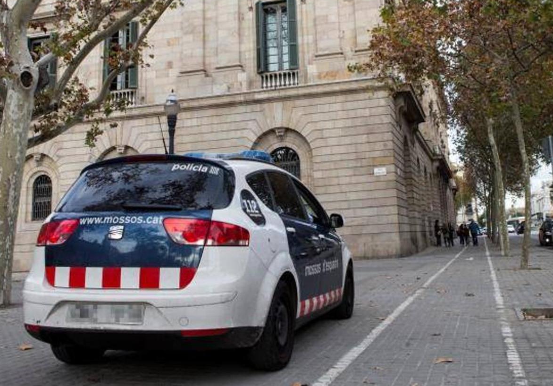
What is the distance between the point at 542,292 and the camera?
9703 millimetres

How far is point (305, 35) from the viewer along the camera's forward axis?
23.6 meters

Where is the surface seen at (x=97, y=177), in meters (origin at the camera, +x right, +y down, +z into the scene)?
(-1.50, -0.13, 4.72)

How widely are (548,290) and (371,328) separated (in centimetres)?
475

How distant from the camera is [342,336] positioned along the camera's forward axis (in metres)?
6.28

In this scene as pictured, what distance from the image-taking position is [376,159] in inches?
873

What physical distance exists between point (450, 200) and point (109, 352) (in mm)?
64061

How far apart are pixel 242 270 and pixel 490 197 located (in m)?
41.7

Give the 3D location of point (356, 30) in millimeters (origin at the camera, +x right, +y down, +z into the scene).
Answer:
(3243, -6553, 22742)

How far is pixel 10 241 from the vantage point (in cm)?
992

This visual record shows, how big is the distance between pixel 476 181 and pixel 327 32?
35.7 m

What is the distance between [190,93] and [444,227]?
2468cm

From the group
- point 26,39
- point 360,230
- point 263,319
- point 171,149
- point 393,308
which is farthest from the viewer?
point 360,230

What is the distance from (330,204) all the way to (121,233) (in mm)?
18466

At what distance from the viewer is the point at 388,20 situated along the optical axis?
48.1ft

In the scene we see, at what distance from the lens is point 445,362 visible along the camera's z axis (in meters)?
4.96

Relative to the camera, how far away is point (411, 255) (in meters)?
23.9

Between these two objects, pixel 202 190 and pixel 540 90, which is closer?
pixel 202 190

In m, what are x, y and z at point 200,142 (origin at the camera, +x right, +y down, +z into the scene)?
(-3.25, -2.15, 24.17)

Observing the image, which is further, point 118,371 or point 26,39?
point 26,39

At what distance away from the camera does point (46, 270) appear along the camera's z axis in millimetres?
4392

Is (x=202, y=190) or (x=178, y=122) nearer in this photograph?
(x=202, y=190)

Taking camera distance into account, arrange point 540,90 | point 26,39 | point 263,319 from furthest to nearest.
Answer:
point 540,90, point 26,39, point 263,319
